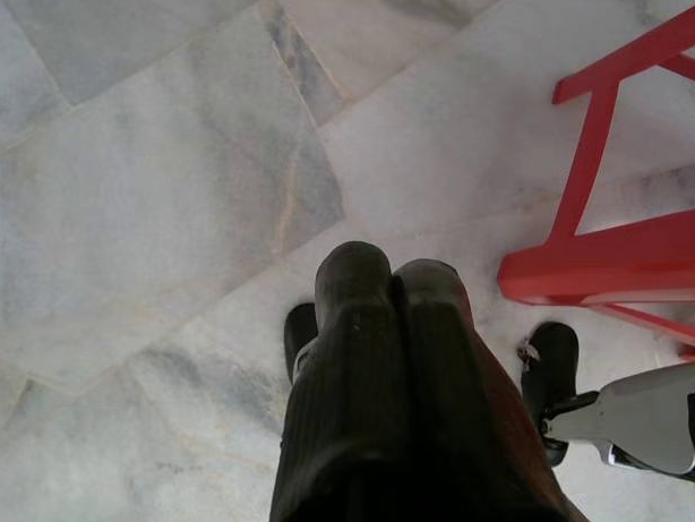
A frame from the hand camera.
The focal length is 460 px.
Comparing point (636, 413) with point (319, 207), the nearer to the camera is point (636, 413).
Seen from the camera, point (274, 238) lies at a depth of 0.62 m.
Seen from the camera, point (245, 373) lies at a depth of 0.61 m.
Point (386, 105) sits 0.64 m from the camera.
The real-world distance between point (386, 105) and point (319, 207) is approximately 0.17 m.
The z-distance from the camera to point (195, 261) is 0.62 m.
